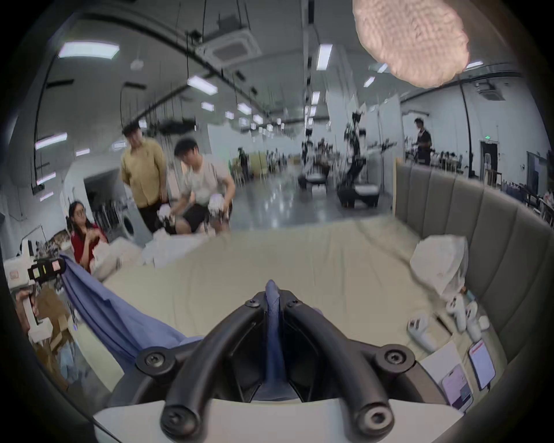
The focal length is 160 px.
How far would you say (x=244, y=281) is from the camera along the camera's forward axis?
64.0cm

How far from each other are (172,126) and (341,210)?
22.508 feet

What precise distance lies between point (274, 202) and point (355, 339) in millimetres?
3362

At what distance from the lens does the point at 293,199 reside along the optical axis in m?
3.551

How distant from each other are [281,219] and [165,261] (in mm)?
1994

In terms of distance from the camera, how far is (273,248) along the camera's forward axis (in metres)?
0.849

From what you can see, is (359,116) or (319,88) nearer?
(359,116)

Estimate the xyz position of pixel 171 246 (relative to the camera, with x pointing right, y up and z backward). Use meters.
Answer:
(-0.787, -0.180, -1.051)

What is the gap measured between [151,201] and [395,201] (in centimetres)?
233.6

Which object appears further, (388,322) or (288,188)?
(288,188)

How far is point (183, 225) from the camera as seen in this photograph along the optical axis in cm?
131.4

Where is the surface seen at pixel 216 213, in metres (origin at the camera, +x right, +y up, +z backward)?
(-0.480, 0.067, -1.247)

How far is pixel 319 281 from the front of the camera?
0.575 metres

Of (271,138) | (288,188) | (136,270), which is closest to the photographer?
(136,270)

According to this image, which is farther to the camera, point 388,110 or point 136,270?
point 388,110

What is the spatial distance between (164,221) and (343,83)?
6.438m

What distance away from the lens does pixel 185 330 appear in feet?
1.382

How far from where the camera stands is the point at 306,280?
594 mm

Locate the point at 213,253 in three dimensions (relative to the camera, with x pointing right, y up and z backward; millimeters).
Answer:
(-370, -181, -889)

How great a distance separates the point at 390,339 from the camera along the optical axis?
29.4 cm

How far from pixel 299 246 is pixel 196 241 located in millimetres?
728

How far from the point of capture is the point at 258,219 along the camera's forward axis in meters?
2.879

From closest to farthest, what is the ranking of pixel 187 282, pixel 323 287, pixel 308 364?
1. pixel 308 364
2. pixel 323 287
3. pixel 187 282
